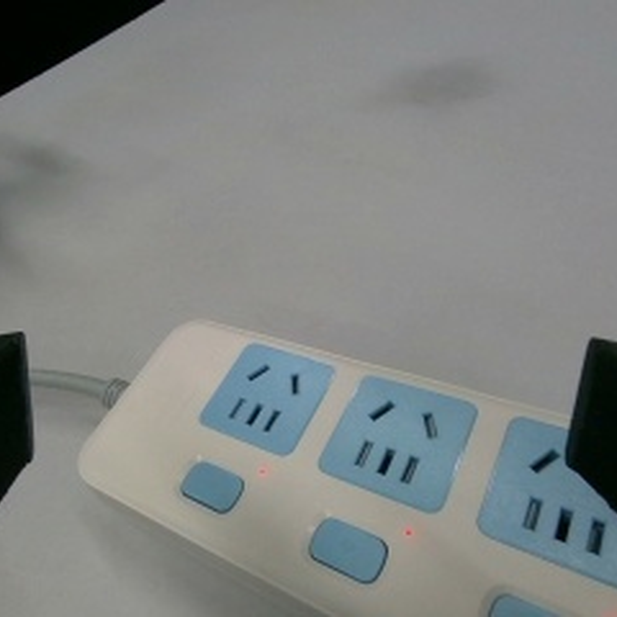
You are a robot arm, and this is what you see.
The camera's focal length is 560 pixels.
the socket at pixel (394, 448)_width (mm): 32
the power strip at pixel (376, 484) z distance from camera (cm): 14.4
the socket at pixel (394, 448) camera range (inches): 5.9
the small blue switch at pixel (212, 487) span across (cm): 1.1
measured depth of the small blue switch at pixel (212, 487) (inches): 6.2
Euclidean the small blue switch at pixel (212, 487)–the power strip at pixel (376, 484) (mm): 46
